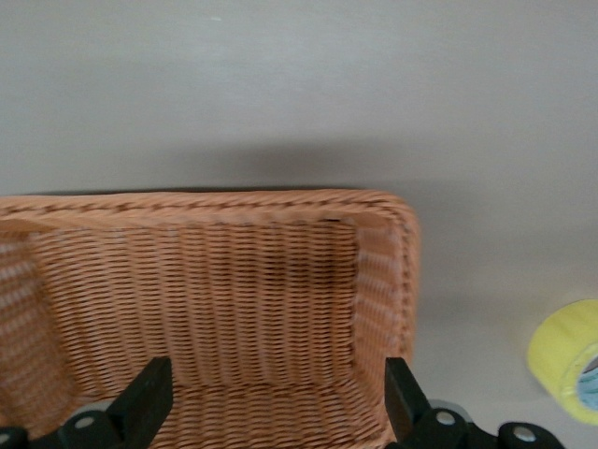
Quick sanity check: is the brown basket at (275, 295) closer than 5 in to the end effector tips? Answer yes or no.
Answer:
no
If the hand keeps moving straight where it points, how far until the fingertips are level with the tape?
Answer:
about 6 in
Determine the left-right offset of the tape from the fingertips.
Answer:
10 in to the right
